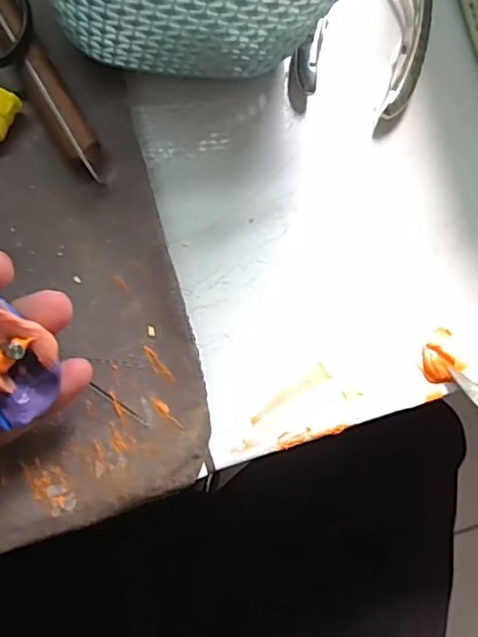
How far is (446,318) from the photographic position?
240mm

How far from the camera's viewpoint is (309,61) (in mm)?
235

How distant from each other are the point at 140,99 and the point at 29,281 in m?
0.09

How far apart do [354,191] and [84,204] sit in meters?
0.12

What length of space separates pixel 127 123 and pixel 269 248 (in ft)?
0.26

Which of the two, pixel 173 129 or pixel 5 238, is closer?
pixel 5 238

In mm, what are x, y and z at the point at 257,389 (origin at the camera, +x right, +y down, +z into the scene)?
(6, 28, 219)

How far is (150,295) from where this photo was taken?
21.0 cm

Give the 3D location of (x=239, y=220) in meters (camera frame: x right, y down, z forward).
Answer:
(-0.001, -0.041, 0.230)

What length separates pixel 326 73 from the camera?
25.1 centimetres

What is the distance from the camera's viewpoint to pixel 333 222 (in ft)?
0.78

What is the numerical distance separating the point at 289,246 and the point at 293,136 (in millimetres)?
50

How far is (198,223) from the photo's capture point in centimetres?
22.6

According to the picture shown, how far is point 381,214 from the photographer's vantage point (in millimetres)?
241

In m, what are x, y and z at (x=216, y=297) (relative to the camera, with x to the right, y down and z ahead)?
(-0.010, -0.009, 0.223)

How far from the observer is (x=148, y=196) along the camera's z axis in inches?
8.26

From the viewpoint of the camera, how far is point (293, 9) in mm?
182

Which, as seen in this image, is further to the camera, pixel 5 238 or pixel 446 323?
pixel 446 323

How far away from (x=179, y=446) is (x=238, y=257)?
0.08 meters

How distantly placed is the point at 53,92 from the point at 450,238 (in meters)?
0.17

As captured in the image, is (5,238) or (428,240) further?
(428,240)
